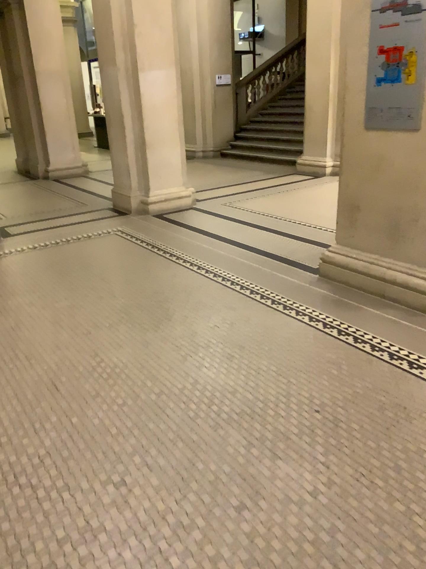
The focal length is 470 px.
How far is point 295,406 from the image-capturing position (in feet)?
7.66

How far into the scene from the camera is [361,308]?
3.32 metres

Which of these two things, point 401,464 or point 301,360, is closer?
point 401,464

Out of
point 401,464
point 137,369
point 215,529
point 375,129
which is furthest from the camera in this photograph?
point 375,129

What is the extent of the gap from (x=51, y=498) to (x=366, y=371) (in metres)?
1.68

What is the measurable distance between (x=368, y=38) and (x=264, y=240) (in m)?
2.16

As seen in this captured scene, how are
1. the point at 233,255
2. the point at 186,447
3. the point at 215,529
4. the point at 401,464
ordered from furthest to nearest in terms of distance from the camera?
the point at 233,255
the point at 186,447
the point at 401,464
the point at 215,529

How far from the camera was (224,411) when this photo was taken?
233 cm

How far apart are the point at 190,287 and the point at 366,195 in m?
1.52

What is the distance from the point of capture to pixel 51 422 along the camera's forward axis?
230 centimetres

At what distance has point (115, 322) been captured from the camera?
3.31 m

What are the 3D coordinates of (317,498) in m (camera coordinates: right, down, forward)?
(0.40, 0.84, 1.81)

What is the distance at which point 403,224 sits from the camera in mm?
3256

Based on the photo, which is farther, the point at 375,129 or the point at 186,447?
the point at 375,129

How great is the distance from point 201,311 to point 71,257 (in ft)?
6.08

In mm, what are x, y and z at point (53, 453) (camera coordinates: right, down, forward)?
(-705, 776, 2096)

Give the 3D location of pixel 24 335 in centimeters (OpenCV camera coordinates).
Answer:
(-127, 39, 319)

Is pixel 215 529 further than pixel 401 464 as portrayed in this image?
No

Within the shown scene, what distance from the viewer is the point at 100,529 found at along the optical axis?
5.66 feet

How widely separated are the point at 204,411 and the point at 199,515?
618 mm

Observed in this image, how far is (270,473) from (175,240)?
10.9 feet

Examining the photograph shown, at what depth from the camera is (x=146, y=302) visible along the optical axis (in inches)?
142

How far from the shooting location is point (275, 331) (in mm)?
3092
